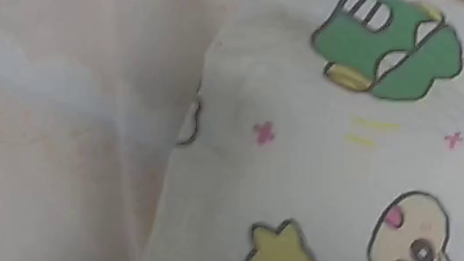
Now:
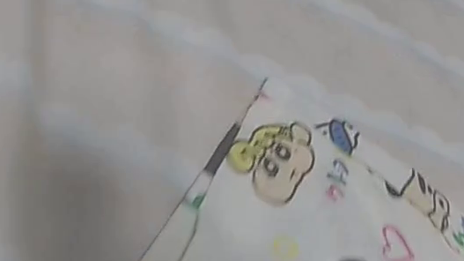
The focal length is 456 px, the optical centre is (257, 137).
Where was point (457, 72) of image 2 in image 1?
out of view
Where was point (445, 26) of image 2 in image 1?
out of view
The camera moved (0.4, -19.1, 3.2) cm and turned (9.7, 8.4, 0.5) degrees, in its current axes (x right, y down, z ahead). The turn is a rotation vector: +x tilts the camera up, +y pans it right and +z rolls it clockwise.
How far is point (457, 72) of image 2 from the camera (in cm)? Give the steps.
In image 1: out of view, so can't triangulate
Estimated depth ~ 32.2 cm
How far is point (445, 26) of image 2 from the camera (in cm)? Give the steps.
In image 1: out of view, so can't triangulate
Estimated depth ~ 34.2 cm
